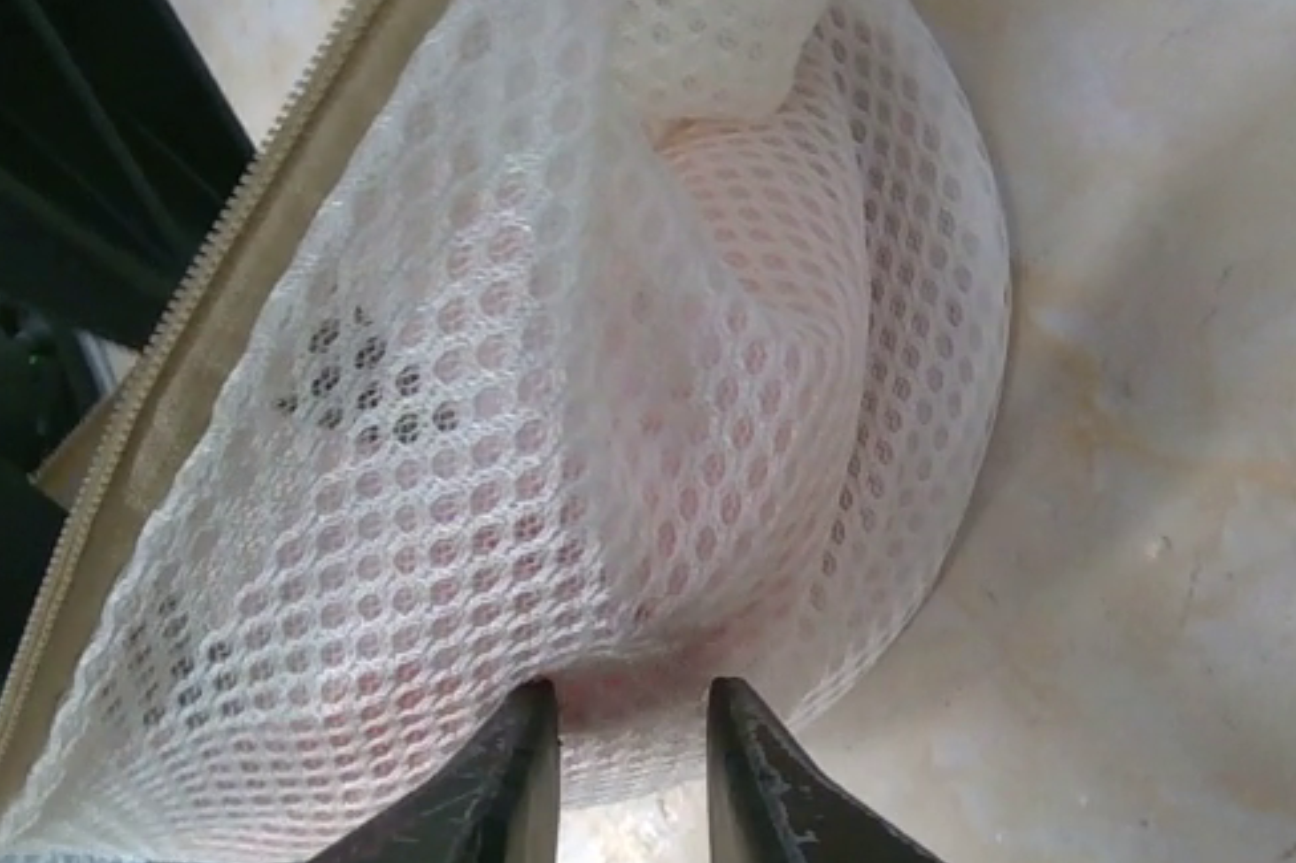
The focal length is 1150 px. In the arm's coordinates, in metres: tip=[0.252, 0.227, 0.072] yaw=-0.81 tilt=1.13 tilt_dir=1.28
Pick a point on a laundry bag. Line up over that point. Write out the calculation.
Laundry bag: at (551, 418)
Where the gripper would land: (652, 700)
Offset right in the picture ≈ 0.017 m, ignoring height (the point only appears left of the landing spot because of the viewpoint)
Offset up in the picture ≈ 0.032 m
Picture right, in the arm's axes = (cos(yaw), sin(yaw)) = (cos(-0.81), sin(-0.81)) = (0.689, -0.724)
Picture up, in the arm's axes = (-sin(yaw), cos(yaw)) = (0.724, 0.689)
Move = offset right · picture right + offset up · picture up = 0.017 · (0.689, -0.724) + 0.032 · (0.724, 0.689) = (0.035, 0.010) m
Target = tip + move = (0.252, 0.227) + (0.035, 0.010) = (0.287, 0.237) m
Length of the move = √(0.035² + 0.010²) = 0.036 m
Lined up to begin with (within 0.02 m)? 0.036 ≥ 0.02, so no
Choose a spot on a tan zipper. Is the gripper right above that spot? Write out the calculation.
Tan zipper: at (104, 508)
Where the gripper would land: (652, 700)
Offset right in the picture ≈ -0.008 m
Offset up in the picture ≈ 0.022 m
Picture right, in the arm's axes = (cos(yaw), sin(yaw)) = (cos(-0.81), sin(-0.81)) = (0.689, -0.724)
Picture up, in the arm's axes = (-sin(yaw), cos(yaw)) = (0.724, 0.689)
Move = offset right · picture right + offset up · picture up = -0.008 · (0.689, -0.724) + 0.022 · (0.724, 0.689) = (0.010, 0.021) m
Target = tip + move = (0.252, 0.227) + (0.010, 0.021) = (0.262, 0.248) m
Length of the move = √(0.010² + 0.021²) = 0.023 m
Lined up (within 0.02 m)? 0.023 ≥ 0.02, so no
